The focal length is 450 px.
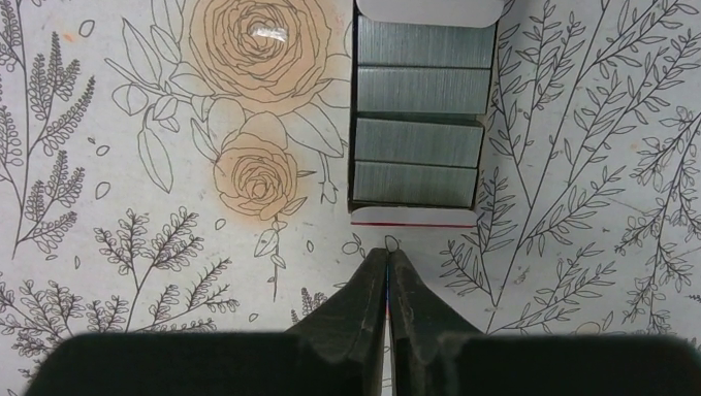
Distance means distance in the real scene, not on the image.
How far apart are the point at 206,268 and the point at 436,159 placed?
0.085m

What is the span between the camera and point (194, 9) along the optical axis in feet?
0.408

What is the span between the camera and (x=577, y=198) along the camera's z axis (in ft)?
0.463

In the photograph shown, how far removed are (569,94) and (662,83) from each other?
2.9 cm

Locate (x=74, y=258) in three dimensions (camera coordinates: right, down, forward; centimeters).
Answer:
(-9.1, 2.0, 15.5)

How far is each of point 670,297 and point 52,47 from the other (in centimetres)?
21.7

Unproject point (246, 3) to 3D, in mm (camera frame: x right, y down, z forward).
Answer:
(-28, -52, 123)

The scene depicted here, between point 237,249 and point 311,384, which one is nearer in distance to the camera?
point 311,384

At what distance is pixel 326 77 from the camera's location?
130mm

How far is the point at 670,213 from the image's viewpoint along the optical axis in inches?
5.59

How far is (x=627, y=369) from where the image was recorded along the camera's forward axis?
0.030m

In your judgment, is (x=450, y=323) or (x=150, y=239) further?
(x=150, y=239)

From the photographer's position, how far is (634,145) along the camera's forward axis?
134 millimetres

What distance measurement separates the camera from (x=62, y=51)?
0.426 ft

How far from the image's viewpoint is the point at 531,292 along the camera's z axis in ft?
0.510

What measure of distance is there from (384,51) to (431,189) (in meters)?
0.041

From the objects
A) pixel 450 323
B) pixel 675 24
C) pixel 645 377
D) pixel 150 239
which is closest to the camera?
pixel 645 377

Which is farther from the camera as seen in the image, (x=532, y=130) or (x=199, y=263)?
(x=199, y=263)

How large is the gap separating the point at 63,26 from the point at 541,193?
0.147m

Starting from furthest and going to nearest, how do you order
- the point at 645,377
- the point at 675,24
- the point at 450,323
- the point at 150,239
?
the point at 150,239 → the point at 675,24 → the point at 450,323 → the point at 645,377

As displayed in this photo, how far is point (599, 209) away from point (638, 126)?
29mm

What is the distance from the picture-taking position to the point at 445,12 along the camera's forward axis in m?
0.111

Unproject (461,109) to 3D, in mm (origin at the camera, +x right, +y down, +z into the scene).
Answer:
(31, -25, 122)
